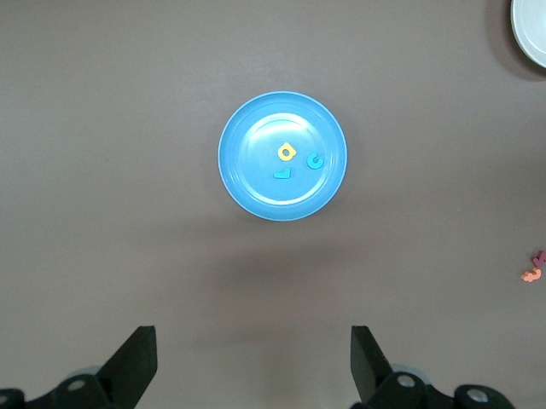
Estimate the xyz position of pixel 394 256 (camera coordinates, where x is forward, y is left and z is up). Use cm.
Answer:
(56.6, -20.4, -8.4)

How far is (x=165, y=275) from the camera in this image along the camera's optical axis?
0.565 m

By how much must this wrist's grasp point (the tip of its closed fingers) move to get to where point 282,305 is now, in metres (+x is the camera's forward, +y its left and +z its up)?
(0.415, -0.023, -0.108)

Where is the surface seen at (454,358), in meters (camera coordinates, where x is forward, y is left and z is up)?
(0.605, -0.330, -0.278)

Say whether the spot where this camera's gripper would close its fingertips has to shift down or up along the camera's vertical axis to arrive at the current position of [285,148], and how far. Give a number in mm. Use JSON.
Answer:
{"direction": "up", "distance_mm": 156}

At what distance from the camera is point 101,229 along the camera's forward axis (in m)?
0.547

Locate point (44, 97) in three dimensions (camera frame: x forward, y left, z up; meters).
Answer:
(0.506, 0.357, 0.171)

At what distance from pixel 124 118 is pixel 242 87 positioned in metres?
0.191

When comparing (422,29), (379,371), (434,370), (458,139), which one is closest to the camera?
(379,371)

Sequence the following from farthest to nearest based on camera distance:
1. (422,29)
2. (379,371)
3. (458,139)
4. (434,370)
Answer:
(434,370), (458,139), (422,29), (379,371)

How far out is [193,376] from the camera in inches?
23.76

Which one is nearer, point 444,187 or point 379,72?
point 379,72

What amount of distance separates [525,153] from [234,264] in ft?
1.690

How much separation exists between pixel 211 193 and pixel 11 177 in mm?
322

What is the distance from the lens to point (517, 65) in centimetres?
50.9

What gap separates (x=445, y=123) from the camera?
52.5 cm

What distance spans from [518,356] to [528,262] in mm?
185

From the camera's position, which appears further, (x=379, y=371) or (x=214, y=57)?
(x=214, y=57)

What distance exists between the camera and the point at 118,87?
505 millimetres

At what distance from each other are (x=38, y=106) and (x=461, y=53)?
2.164ft

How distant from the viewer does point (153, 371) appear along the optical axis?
0.150 m

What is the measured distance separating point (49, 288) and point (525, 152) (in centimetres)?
83.3

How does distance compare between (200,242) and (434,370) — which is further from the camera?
(434,370)

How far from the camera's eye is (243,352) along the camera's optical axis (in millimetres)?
596

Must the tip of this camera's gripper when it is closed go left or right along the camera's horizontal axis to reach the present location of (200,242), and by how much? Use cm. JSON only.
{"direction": "left", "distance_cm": 11.6}

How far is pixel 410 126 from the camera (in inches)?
20.67

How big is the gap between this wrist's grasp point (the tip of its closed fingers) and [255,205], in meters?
0.372
